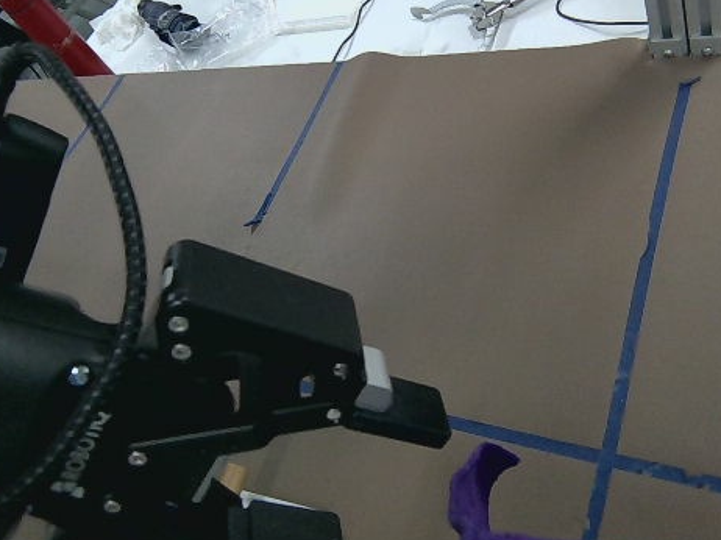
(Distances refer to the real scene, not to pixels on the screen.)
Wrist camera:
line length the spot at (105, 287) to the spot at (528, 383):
19.8 inches
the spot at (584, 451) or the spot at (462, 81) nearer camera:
The spot at (584, 451)
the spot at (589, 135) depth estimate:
25.1 inches
